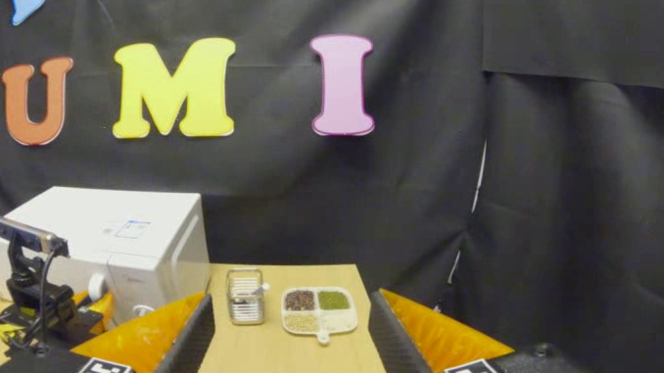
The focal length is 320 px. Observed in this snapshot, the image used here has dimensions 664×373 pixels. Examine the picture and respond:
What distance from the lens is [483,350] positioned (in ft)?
0.289

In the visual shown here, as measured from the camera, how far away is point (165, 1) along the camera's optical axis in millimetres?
641

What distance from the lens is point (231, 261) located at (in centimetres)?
89.5

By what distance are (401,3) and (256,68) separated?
470 mm

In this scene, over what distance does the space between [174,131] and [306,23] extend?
19.67 inches

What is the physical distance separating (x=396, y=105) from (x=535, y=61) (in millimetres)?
438

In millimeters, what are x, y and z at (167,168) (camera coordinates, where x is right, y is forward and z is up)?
(-461, 795, 55)

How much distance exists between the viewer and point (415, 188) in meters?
0.910

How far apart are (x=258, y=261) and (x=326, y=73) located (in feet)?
2.131

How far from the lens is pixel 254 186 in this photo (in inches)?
33.04

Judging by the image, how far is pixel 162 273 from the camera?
0.401 metres

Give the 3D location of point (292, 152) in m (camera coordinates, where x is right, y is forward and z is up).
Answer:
(-0.105, 0.824, 0.104)

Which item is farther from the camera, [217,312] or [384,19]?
[384,19]

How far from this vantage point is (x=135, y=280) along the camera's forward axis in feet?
1.211

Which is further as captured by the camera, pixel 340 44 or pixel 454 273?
pixel 454 273

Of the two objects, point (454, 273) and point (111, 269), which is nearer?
point (111, 269)

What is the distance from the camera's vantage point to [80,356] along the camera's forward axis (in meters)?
0.058
